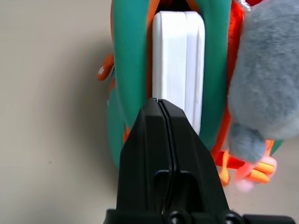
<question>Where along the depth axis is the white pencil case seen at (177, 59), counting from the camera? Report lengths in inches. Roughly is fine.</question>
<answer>6 in</answer>
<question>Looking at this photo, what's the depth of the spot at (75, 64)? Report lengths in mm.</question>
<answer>397 mm</answer>
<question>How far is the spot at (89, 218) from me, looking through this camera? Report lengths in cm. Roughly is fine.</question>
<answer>26 cm</answer>
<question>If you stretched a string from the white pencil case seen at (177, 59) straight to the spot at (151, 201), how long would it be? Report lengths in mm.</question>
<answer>101 mm</answer>
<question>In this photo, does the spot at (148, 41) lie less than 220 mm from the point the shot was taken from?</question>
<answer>yes</answer>
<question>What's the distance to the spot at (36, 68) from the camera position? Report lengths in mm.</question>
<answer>382 mm</answer>
